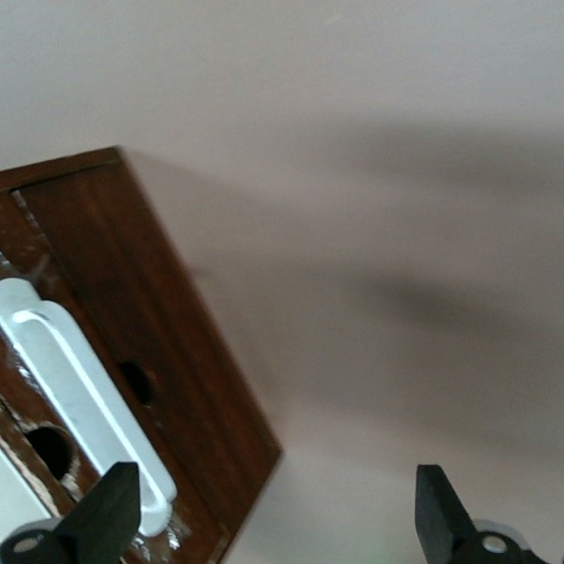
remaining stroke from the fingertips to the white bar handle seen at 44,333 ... 14.7 cm
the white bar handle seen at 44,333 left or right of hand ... left
